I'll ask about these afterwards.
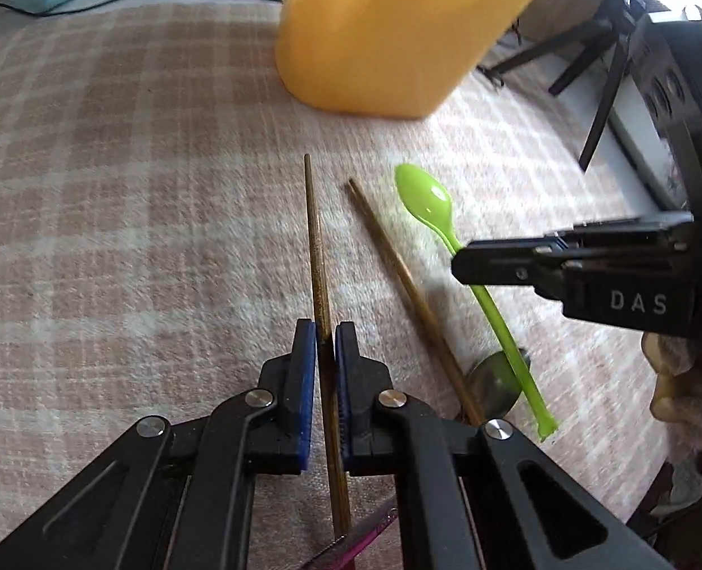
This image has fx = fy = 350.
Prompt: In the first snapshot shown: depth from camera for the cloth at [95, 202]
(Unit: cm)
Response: 13 cm.

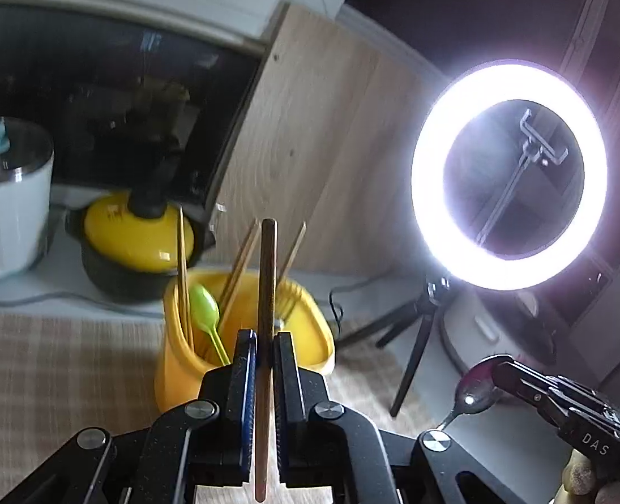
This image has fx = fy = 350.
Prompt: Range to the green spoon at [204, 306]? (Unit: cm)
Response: 28 cm from the camera.

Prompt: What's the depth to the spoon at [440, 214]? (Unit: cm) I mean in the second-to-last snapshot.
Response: The spoon at [440, 214] sits about 17 cm away.

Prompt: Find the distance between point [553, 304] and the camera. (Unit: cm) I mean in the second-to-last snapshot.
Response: It's roughly 21 cm from the lens.

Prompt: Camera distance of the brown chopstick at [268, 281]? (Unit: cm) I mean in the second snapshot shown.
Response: The brown chopstick at [268, 281] sits about 13 cm away.

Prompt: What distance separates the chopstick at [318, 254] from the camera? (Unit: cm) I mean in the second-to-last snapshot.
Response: I'd estimate 15 cm.

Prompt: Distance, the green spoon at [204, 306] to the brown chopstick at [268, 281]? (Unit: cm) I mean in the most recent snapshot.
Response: Roughly 17 cm in a straight line.

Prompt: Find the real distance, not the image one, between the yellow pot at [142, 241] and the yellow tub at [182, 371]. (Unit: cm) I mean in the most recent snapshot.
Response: Close to 18 cm.

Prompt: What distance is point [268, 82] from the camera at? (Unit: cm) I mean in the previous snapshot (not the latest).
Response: It's 19 cm away.

